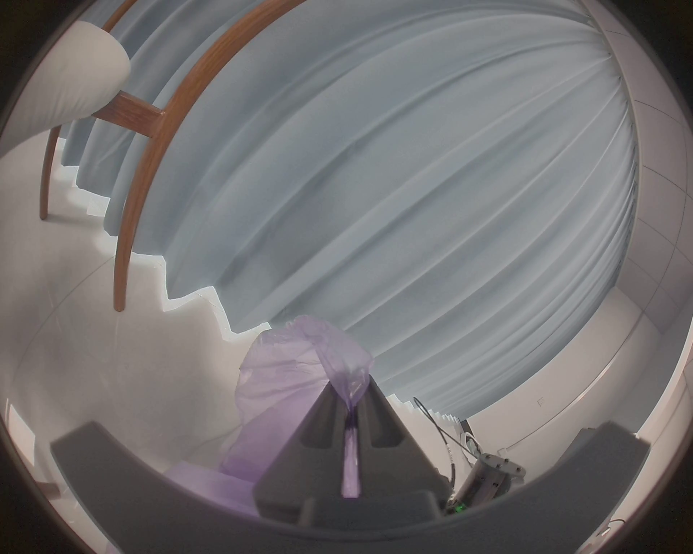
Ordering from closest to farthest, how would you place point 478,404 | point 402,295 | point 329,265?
point 329,265
point 402,295
point 478,404

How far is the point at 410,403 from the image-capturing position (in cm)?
101.3

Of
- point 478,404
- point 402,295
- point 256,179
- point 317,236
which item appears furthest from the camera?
point 478,404

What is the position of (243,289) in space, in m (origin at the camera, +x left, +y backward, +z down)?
(0.247, -0.418, 0.029)

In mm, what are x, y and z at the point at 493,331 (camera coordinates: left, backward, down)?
(-646, -671, 235)

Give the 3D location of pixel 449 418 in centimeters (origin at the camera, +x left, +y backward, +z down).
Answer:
(-103.7, -144.7, 140.8)

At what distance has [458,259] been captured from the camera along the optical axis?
48.5 centimetres

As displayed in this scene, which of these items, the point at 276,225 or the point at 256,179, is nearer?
the point at 256,179

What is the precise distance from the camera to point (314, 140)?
27.6cm

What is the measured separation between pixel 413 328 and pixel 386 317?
85 mm

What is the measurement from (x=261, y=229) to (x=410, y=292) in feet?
1.406

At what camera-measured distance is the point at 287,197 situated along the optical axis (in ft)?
1.174

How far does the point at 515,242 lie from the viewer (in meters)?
0.428

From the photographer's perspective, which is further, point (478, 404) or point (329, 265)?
point (478, 404)

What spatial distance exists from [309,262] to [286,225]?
8.9cm

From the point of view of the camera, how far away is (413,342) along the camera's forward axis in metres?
0.648

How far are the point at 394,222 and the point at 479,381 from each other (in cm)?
128.8

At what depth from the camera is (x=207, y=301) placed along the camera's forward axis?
18.14 inches

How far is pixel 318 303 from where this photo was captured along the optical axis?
484 millimetres

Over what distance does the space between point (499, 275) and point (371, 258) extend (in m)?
0.511

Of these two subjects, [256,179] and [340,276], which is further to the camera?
[340,276]

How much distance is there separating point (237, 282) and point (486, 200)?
635 mm

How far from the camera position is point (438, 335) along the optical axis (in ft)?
2.038
